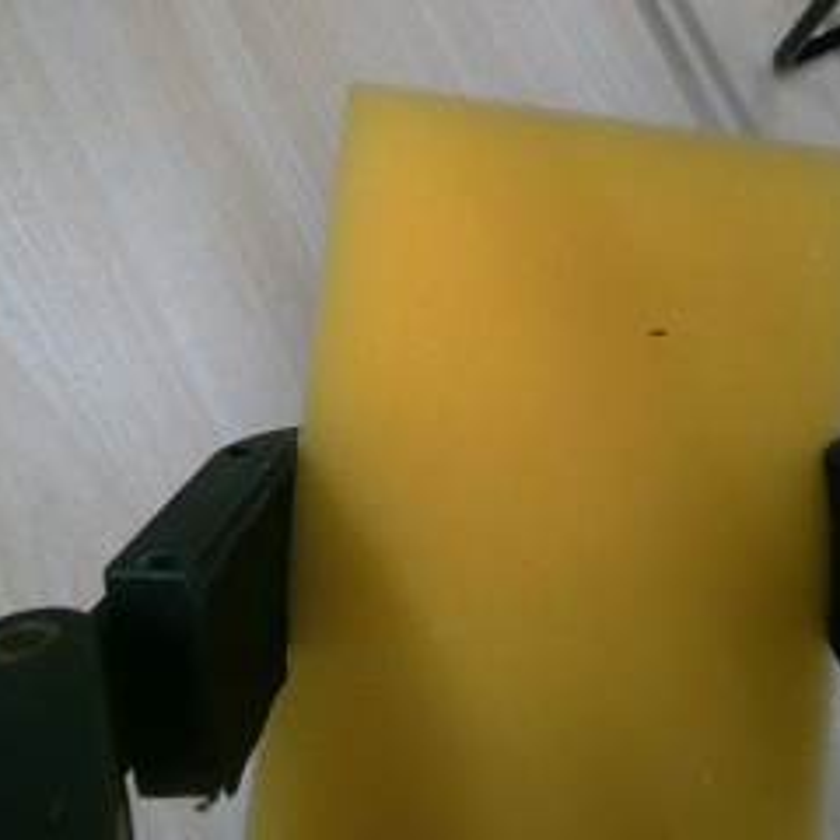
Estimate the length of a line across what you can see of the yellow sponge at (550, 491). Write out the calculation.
Actual size ≈ 5.7 cm
Opposite edges: (304, 461), (825, 526)
Size in the image = √((825 - 304)² + (526 - 461)²) = 525 px
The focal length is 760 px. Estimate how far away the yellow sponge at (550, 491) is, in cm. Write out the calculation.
Depth = focal length · actual size / size in the image = 760 · 5.7 / 525 = 8.3 cm
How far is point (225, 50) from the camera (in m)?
0.162
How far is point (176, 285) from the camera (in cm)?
15.7
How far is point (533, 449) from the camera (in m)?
0.080
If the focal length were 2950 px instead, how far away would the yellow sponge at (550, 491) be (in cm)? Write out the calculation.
Depth = focal length · actual size / size in the image = 2950 · 5.7 / 525 = 32.0 cm
